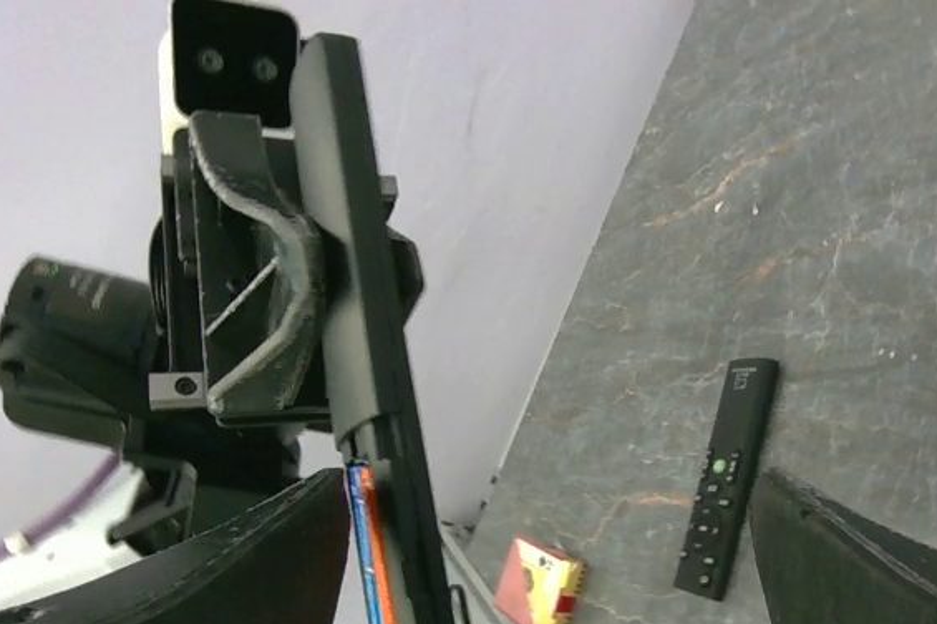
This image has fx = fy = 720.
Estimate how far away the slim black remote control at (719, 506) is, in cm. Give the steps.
True size: about 14.9 cm
Edges: (698, 594), (756, 359)
Apparent size = sqrt((756 - 698)^2 + (594 - 359)^2) = 242 px
Depth = focal length * true size / apparent size = 720 * 14.9 / 242 = 44.3 cm
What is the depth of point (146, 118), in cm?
61.7
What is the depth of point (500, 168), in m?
0.749
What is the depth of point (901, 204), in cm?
41.0
